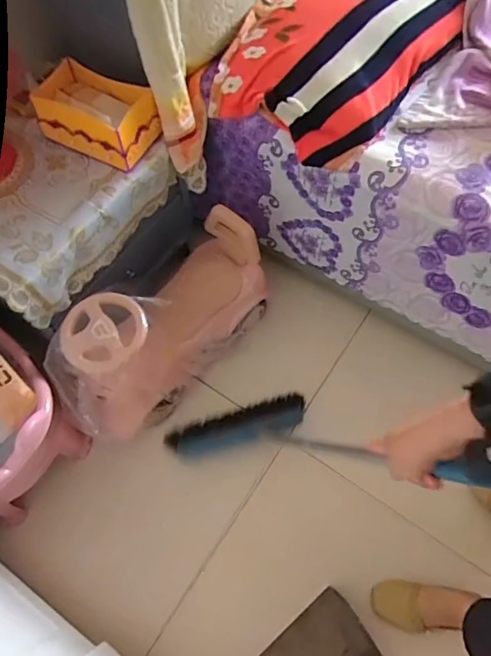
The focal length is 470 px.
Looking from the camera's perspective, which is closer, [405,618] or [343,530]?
[405,618]

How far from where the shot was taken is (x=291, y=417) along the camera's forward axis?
3.931ft

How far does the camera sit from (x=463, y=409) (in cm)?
43.0

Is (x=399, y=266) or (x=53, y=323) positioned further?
(x=399, y=266)

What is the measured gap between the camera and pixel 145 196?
0.989 m

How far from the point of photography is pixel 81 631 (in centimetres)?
93.9

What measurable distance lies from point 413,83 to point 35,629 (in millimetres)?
1280

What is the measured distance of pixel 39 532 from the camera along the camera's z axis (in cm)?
101.9

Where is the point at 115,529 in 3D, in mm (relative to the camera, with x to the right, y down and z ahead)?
(-293, 453, 1069)

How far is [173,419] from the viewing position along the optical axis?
1.189 meters

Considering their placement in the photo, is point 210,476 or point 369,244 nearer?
point 369,244

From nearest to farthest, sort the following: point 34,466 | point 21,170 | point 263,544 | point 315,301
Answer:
point 21,170
point 34,466
point 263,544
point 315,301

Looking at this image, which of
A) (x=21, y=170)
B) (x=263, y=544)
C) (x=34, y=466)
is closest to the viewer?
(x=21, y=170)

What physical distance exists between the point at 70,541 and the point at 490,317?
40.94 inches

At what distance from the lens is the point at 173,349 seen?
1.050 meters

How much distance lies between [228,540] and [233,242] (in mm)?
711

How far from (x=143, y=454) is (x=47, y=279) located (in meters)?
0.506

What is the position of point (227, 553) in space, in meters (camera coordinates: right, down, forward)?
(-0.044, 0.535, 1.128)

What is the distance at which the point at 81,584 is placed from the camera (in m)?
0.990

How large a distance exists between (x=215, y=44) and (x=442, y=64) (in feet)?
1.649

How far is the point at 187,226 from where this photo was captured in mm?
1287

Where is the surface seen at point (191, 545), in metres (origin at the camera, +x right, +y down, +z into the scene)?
(-0.125, 0.510, 1.112)

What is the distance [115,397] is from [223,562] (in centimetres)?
47.0
